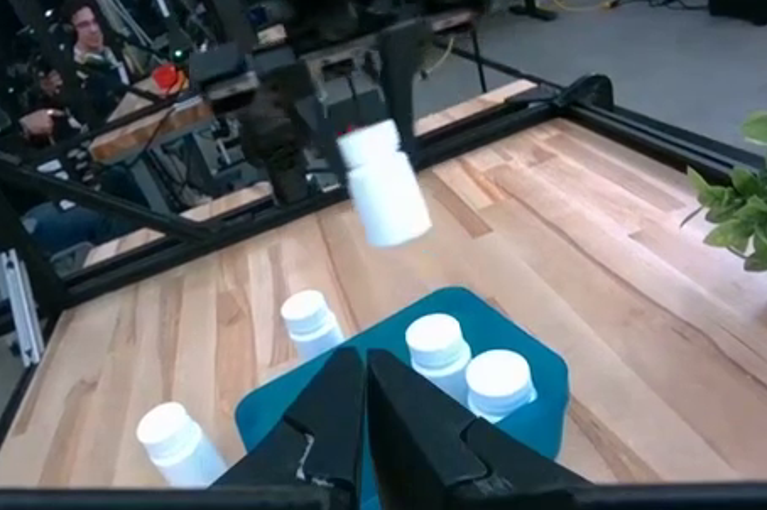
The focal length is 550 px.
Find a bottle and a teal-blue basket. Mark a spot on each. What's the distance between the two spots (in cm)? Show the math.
Bottle: pixel (183, 455), depth ≈ 37.9 cm
Teal-blue basket: pixel (533, 424), depth ≈ 30.3 cm
Difference across the image ≈ 21.6 cm
Depth difference = 37.9 − 30.3 = 7.6 cm
Total distance = √(difference across the image² + depth difference²) = √(21.6² + 7.6²) = 22.9 cm
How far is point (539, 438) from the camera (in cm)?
31.4
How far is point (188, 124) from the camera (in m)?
1.66
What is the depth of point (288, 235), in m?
0.71
